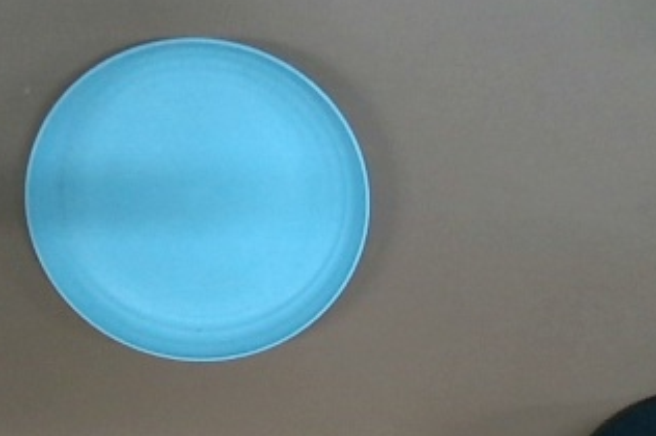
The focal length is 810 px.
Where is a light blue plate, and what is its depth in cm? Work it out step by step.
Location: (200, 177)
Endpoints: (25, 200), (368, 200)
Size in the image = 368 - 25 = 343 px
True size: about 20.1 cm
Distance = focal length * true size / size in the image = 810 * 20.1 / 343 = 47.5 cm
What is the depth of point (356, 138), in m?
0.468
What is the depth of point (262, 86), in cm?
45.3
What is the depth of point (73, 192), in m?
0.473
